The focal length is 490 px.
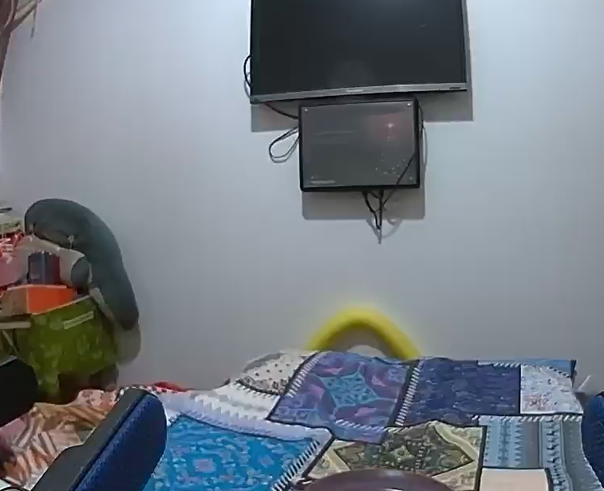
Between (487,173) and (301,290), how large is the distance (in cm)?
74.9

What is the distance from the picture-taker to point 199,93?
1.75 meters

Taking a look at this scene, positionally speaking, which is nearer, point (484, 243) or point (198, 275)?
point (484, 243)

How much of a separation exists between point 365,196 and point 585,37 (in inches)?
37.66

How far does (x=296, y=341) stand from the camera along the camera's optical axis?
68.84 inches

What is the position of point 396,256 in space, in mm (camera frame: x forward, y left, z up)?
(1627, -312, -37)

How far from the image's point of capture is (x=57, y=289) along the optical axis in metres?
1.66

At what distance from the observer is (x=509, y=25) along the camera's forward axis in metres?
1.44

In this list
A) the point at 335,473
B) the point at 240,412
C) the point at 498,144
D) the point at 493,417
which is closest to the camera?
the point at 335,473

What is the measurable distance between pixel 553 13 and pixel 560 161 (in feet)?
1.72

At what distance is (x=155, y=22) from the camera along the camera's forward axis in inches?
69.80

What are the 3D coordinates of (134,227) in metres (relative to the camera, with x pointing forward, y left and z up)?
(1.865, 0.660, 0.073)

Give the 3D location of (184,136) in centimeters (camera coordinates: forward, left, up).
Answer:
(177.7, 44.2, 40.3)

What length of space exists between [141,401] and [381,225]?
155.3 cm

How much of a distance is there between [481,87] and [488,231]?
19.01 inches

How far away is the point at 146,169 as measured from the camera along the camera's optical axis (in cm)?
183.0

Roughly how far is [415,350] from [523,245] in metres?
0.51

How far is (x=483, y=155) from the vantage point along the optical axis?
1515 millimetres

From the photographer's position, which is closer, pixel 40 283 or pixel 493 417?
pixel 493 417

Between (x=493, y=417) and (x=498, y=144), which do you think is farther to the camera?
(x=498, y=144)

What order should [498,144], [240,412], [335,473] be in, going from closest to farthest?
[335,473]
[240,412]
[498,144]

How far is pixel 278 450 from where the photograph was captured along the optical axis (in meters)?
0.70

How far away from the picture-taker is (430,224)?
1.59 m
